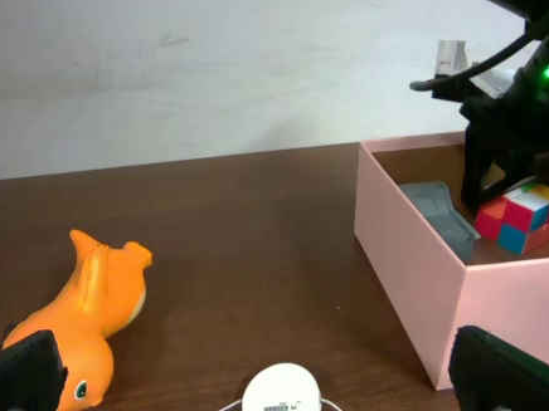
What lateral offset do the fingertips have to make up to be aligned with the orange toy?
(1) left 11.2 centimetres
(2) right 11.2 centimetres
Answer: 1
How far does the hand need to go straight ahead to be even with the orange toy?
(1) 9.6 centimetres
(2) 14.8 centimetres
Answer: 2
